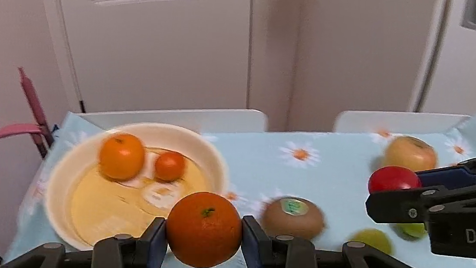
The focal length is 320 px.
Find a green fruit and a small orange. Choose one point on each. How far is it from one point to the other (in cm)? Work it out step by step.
Green fruit: pixel (376, 235), depth ≈ 25.1 cm
Small orange: pixel (203, 226), depth ≈ 13.3 cm
Difference in the image plane ≈ 15.9 cm
Depth difference = 25.1 - 13.3 = 11.8 cm
Distance = sqrt(difference in the image plane^2 + depth difference^2) = sqrt(15.9^2 + 11.8^2) = 19.8 cm
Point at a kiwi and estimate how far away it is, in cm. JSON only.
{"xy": [292, 216], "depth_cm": 29.3}
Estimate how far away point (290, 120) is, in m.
1.43
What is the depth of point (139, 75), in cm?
133.7
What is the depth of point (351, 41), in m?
0.73
